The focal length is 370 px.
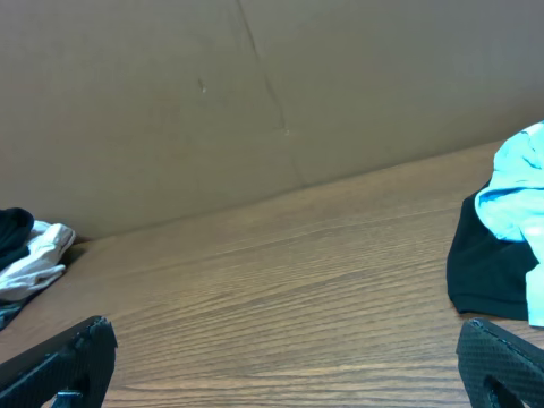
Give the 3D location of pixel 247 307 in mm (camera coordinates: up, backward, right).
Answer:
(-117, -416, -27)

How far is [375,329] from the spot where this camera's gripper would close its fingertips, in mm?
256

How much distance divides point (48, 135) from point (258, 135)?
385 millimetres

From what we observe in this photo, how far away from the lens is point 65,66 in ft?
1.944

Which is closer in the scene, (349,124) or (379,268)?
(379,268)

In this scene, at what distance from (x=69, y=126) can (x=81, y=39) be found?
0.516 feet

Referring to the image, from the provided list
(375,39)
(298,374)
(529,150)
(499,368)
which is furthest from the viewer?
(375,39)

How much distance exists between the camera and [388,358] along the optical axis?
0.957 feet

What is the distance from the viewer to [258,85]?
1.848 ft

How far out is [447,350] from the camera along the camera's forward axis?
279mm

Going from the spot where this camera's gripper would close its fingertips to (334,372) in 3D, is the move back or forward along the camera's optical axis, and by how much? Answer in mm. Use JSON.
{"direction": "forward", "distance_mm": 205}

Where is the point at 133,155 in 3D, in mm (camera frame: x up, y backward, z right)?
(86, -664, -247)

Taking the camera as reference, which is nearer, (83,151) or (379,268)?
(379,268)

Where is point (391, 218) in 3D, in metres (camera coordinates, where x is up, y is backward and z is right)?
(-0.018, -0.469, 0.155)

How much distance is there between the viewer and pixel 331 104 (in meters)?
0.563

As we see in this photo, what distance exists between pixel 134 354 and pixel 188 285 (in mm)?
115

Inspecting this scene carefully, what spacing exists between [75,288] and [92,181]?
20.3cm

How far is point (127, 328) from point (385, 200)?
1.244 feet

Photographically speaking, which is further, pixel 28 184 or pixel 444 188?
pixel 28 184

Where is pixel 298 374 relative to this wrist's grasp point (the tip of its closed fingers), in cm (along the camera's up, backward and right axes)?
(-11.0, -21.6, 1.9)

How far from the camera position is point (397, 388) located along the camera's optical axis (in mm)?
267

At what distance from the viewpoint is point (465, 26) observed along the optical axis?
1.576 feet

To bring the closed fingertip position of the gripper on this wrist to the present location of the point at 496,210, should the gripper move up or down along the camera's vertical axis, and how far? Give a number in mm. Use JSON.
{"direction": "up", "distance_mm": 28}

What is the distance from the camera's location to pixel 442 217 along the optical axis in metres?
0.430

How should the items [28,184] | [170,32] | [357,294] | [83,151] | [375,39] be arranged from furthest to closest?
1. [28,184]
2. [83,151]
3. [170,32]
4. [375,39]
5. [357,294]

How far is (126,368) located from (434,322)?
1.040 feet

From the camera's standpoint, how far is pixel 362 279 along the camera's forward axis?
1.268 ft
